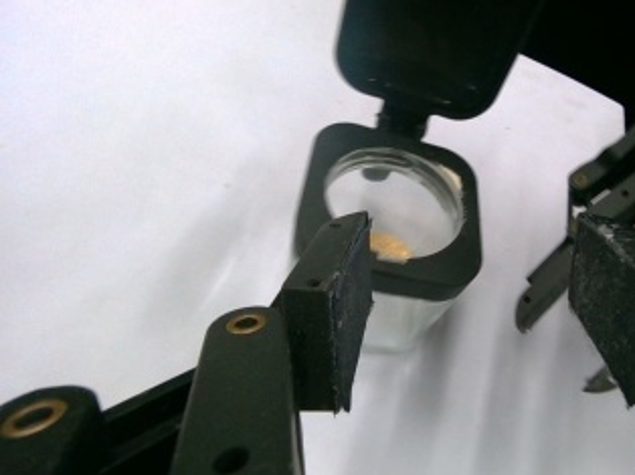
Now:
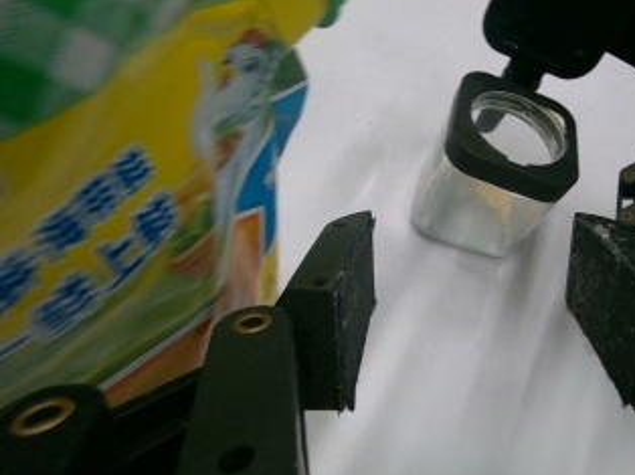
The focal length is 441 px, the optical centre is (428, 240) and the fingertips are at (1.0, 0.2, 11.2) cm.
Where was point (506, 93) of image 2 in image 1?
[381, 149]
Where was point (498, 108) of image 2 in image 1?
[376, 165]
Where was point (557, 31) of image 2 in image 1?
[437, 62]
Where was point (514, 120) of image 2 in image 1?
[401, 178]
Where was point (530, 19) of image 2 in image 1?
[399, 48]
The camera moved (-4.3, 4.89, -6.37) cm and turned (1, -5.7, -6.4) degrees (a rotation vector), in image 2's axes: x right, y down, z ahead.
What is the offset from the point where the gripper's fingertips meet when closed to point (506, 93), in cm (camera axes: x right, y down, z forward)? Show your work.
Match in image 1: (381, 149)
Lens distortion: small
With the camera's turn undone = (381, 149) rotated by (-1, 5.7, 6.4) degrees = (435, 155)
Disparity in x = 435 − 506 = -71 px
Pixels from centre = 435 − 428 = 7 px
Depth = (focal length × move right − pixels from centre × move ahead) ÷ disparity = (441 × (-4.3) − 7 × (-6.37)) ÷ (-71) = (-1896.3 − (-44.59)) ÷ (-71) = -1851.71 ÷ (-71) = 26.1 cm
Right of the camera = (x − centre x) × depth ÷ focal length = (506 − 428) × 26.1 ÷ 441 = 4.6 cm
Down from the camera = (y − centre y) × depth ÷ focal length = (93 − 240) × 26.1 ÷ 441 = -8.7 cm
From the fingertips = (right, down, depth) − fingertips = (4.6, -8.7, 26.1) − (1.0, 0.2, 11.2) = (3.6, -8.9, 14.9) cm
Between the fingers? no
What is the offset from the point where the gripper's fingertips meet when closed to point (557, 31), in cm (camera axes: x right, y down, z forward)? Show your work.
Match in image 1: (437, 62)
Lens distortion: small
With the camera's turn undone = (437, 62) rotated by (-1, 5.7, 6.4) degrees = (500, 74)
Disparity in x = 500 − 557 = -57 px
Pixels from centre = 500 − 428 = 72 px
Depth = (focal length × move right − pixels from centre × move ahead) ÷ disparity = (441 × (-4.3) − 72 × (-6.37)) ÷ (-57) = (-1896.3 − (-458.64)) ÷ (-57) = -1437.66 ÷ (-57) = 25.2 cm
Right of the camera = (x − centre x) × depth ÷ focal length = (557 − 428) × 25.2 ÷ 441 = 7.4 cm
Down from the camera = (y − centre y) × depth ÷ focal length = (31 − 240) × 25.2 ÷ 441 = -11.9 cm
From the fingertips = (right, down, depth) − fingertips = (7.4, -11.9, 25.2) − (1.0, 0.2, 11.2) = (6.4, -12.1, 14.0) cm
Between the fingers? no
